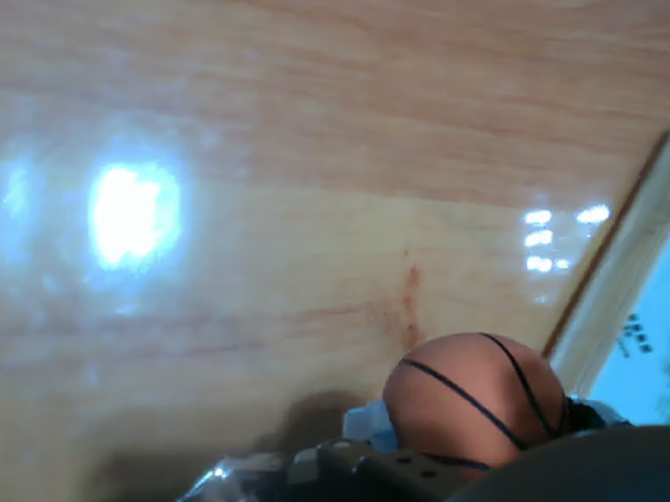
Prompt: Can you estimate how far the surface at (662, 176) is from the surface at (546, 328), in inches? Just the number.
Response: 4.8

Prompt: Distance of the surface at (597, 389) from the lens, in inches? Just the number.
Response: 16.0

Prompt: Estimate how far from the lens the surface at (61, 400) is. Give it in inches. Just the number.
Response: 14.0

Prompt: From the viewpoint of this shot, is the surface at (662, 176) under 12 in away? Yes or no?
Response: no

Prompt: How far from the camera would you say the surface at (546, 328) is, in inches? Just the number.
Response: 17.1

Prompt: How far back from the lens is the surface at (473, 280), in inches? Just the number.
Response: 16.7

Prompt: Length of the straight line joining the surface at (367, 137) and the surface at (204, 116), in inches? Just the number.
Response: 3.7

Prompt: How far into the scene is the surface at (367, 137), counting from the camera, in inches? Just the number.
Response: 16.3

